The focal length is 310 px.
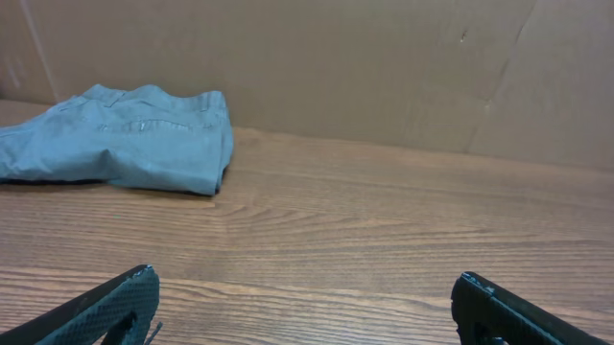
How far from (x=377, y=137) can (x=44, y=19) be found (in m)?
0.604

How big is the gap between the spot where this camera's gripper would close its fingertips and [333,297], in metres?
0.215

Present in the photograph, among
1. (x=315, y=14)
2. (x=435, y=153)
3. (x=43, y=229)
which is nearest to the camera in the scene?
(x=43, y=229)

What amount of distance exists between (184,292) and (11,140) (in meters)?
0.311

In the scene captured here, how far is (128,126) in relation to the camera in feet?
1.495

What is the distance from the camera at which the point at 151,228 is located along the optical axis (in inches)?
13.35

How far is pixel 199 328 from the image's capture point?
0.816 feet

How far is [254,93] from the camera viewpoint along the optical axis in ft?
1.869

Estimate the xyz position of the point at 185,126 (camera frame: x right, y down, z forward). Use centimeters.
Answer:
(-18.2, -6.9, 46.1)

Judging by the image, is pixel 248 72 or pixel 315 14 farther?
pixel 248 72

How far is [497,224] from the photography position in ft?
1.423

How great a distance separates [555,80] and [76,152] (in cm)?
77.0

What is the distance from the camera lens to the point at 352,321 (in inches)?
10.74

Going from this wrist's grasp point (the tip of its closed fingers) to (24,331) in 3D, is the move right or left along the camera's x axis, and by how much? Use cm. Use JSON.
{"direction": "left", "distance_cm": 5.1}

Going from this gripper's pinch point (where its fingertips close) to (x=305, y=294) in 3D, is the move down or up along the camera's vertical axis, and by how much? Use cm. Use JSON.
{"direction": "down", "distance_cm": 8.0}

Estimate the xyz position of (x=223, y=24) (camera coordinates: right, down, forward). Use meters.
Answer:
(-0.140, -0.244, 0.506)

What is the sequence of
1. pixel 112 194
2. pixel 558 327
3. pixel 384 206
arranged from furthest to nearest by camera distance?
1. pixel 384 206
2. pixel 112 194
3. pixel 558 327

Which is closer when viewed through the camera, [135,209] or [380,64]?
[135,209]

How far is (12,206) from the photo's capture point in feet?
1.112

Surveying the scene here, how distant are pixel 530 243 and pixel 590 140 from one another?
405 mm

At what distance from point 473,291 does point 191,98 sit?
0.536 metres

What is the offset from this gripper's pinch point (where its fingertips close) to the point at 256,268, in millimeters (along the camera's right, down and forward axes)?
(-51, 61, 215)

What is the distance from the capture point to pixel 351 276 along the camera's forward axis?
31.8 cm

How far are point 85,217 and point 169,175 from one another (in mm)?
96

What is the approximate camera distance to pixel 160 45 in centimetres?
52.2

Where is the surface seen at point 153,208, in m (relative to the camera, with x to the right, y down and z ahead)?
(-0.185, 0.042, 0.368)
